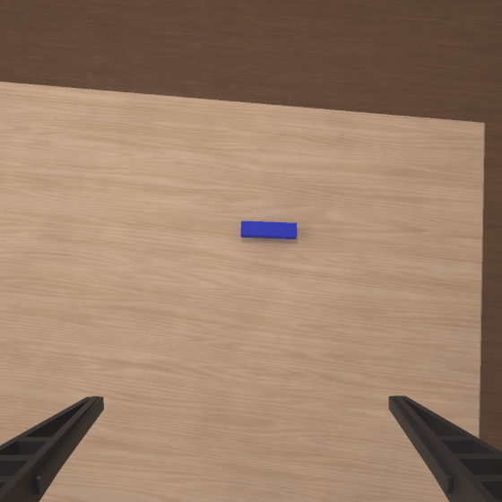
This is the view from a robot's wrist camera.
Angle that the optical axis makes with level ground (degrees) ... 78
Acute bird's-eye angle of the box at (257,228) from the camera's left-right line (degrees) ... 3
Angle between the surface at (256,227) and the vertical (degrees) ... 90
